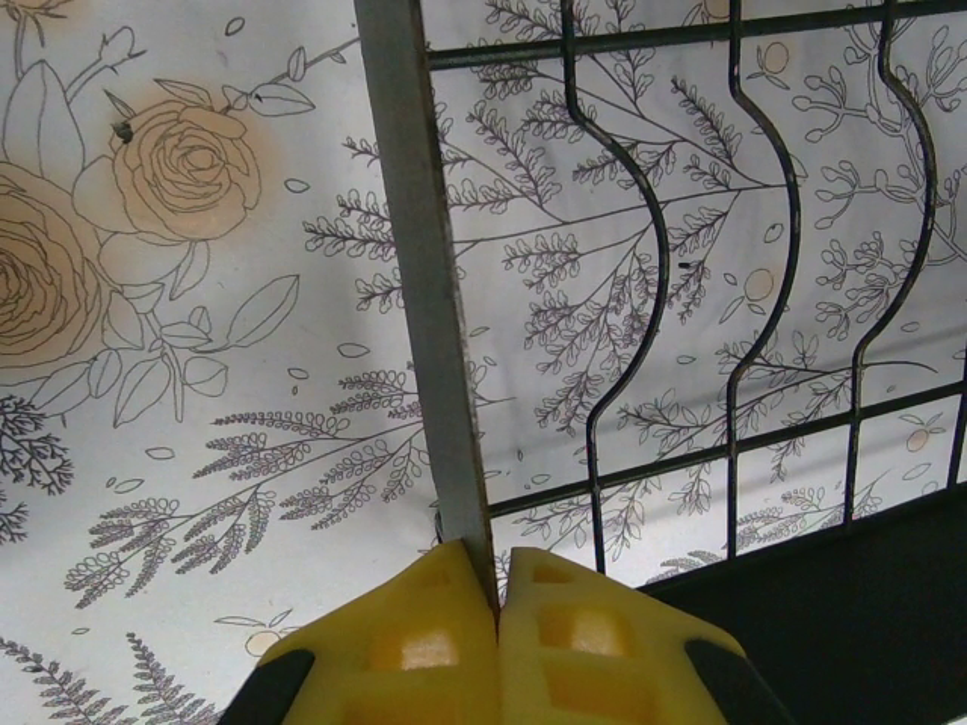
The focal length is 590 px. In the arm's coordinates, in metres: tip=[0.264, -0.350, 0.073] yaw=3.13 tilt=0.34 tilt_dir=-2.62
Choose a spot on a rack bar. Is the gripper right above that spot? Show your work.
Rack bar: at (451, 59)
Going straight down, the gripper lands at: (432, 444)
Error right in the image: about 0.007 m
Error up in the image: about 0.085 m
Image right, in the arm's axes = (cos(yaw), sin(yaw)) = (cos(3.13), sin(3.13)) = (-1.000, 0.012)
Image up, in the arm's axes = (-sin(yaw), cos(yaw)) = (-0.012, -1.000)
Move = error right * image right + error up * image up = 0.007 * (-1.000, 0.012) + 0.085 * (-0.012, -1.000) = (-0.008, -0.085) m
Target = tip + move = (0.264, -0.350) + (-0.008, -0.085) = (0.256, -0.435) m
Length of the move = sqrt((-0.008)^2 + (-0.085)^2) = 0.085 m
Lined up (within 0.02 m)? 0.085 >= 0.02, so no
